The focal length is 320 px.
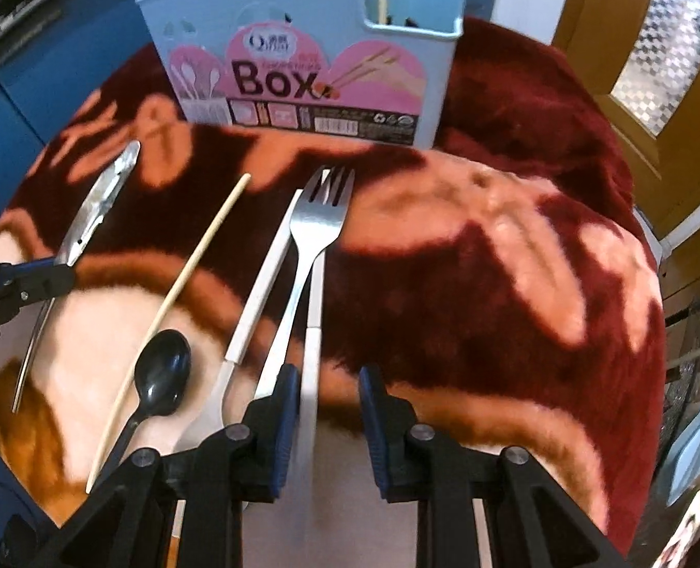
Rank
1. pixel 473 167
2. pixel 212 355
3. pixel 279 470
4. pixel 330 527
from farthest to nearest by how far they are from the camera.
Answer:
1. pixel 473 167
2. pixel 212 355
3. pixel 330 527
4. pixel 279 470

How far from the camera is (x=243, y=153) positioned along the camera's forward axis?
0.171m

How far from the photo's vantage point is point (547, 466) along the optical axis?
10.4cm

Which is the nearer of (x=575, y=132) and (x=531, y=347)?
(x=531, y=347)

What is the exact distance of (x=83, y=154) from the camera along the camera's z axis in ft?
0.608

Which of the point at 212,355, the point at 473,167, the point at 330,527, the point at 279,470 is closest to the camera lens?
the point at 279,470

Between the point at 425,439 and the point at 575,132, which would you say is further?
the point at 575,132

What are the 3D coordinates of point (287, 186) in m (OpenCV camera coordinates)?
(-0.032, -0.052, 0.159)

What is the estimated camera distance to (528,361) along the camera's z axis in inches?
4.84

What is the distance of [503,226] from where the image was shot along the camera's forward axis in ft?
0.490

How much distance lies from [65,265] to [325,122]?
18.2 cm

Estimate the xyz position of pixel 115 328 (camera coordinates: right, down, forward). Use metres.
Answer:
(-0.120, 0.022, 0.129)

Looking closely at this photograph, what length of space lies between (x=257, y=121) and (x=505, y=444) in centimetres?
22.7

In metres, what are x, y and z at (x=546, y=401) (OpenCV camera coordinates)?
(0.089, 0.051, 0.116)

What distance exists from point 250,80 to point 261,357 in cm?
15.4

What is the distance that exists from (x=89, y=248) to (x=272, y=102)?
0.479 feet

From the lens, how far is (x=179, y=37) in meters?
0.126

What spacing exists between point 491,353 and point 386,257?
63 millimetres

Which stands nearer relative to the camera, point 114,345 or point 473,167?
point 114,345

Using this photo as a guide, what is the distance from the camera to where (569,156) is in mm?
186

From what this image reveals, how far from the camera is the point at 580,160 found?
0.182 meters

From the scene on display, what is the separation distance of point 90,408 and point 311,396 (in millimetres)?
118

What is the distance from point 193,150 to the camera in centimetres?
17.4
